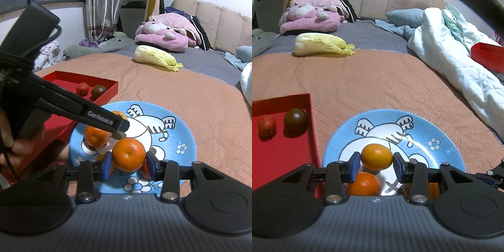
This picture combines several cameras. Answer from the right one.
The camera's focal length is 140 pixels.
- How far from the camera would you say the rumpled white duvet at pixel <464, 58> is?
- 392 mm
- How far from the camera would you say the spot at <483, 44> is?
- 468 mm
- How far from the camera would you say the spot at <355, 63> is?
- 394 mm
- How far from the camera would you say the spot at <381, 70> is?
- 392 mm
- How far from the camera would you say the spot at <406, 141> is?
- 240 mm
